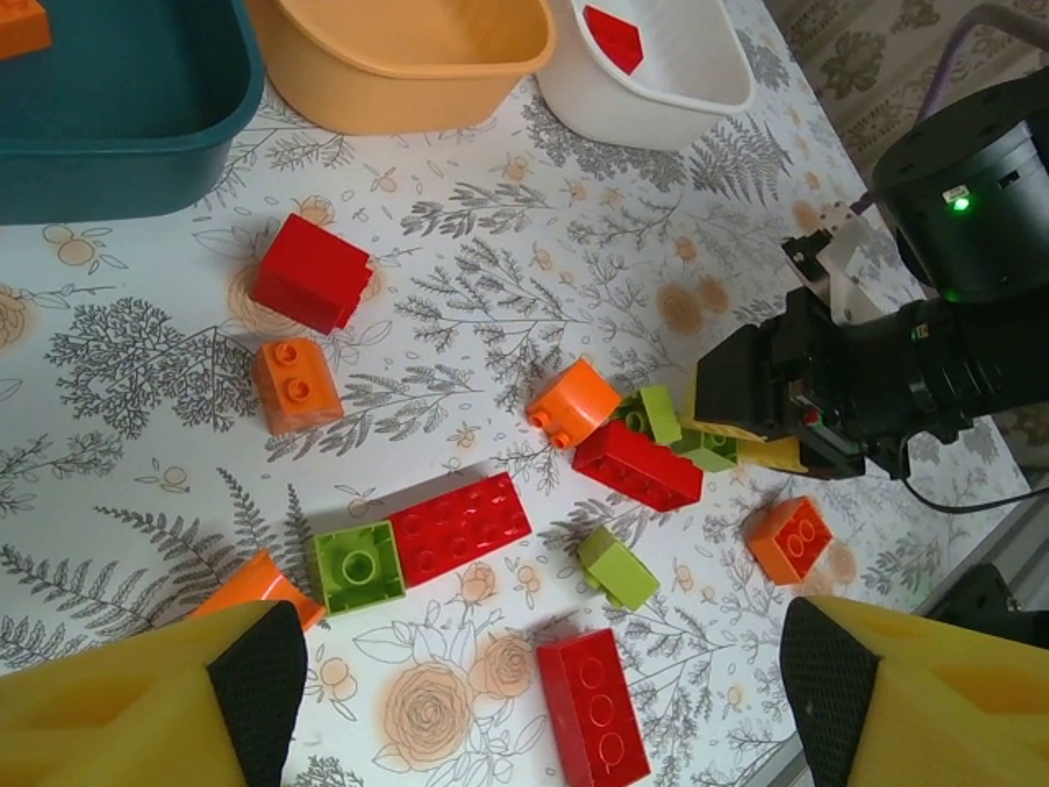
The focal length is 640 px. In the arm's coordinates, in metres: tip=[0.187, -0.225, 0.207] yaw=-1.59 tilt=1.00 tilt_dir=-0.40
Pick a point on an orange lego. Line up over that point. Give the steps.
Orange lego: pixel (289, 369)
Going straight down, the gripper lands at: (288, 671)
Gap right in the picture ~ -0.022 m
Gap up in the picture ~ 0.111 m
Picture right, in the arm's axes = (cos(yaw), sin(yaw)) = (cos(-1.59), sin(-1.59)) = (-0.019, -1.000)
Picture up, in the arm's axes = (-sin(yaw), cos(yaw)) = (1.000, -0.019)
Move = gap right * picture right + gap up * picture up = -0.022 * (-0.019, -1.000) + 0.111 * (1.000, -0.019) = (0.111, 0.020) m
Goal = tip + move = (0.187, -0.225) + (0.111, 0.020) = (0.298, -0.205) m
Distance to move = sqrt(0.111**2 + 0.020**2) = 0.113 m
Lined up before the move (within 0.02 m)? 0.113 >= 0.02, so no
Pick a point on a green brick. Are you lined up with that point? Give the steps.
Green brick: pixel (354, 564)
Going straight down, the gripper lands at: (288, 671)
Gap right in the picture ~ 0.016 m
Gap up in the picture ~ 0.039 m
Picture right, in the arm's axes = (cos(yaw), sin(yaw)) = (cos(-1.59), sin(-1.59)) = (-0.019, -1.000)
Picture up, in the arm's axes = (-sin(yaw), cos(yaw)) = (1.000, -0.019)
Move = gap right * picture right + gap up * picture up = 0.016 * (-0.019, -1.000) + 0.039 * (1.000, -0.019) = (0.039, -0.017) m
Goal = tip + move = (0.187, -0.225) + (0.039, -0.017) = (0.226, -0.242) m
Distance to move = sqrt(0.039**2 + (-0.017)**2) = 0.043 m
Lined up (within 0.02 m)? 0.043 >= 0.02, so no
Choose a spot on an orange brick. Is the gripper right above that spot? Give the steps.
Orange brick: pixel (789, 541)
Going straight down, the gripper lands at: (288, 671)
Gap right in the picture ~ 0.273 m
Gap up in the picture ~ 0.073 m
Picture right, in the arm's axes = (cos(yaw), sin(yaw)) = (cos(-1.59), sin(-1.59)) = (-0.019, -1.000)
Picture up, in the arm's axes = (-sin(yaw), cos(yaw)) = (1.000, -0.019)
Move = gap right * picture right + gap up * picture up = 0.273 * (-0.019, -1.000) + 0.073 * (1.000, -0.019) = (0.068, -0.274) m
Goal = tip + move = (0.187, -0.225) + (0.068, -0.274) = (0.255, -0.499) m
Distance to move = sqrt(0.068**2 + (-0.274)**2) = 0.282 m
Lined up (within 0.02 m)? 0.282 >= 0.02, so no
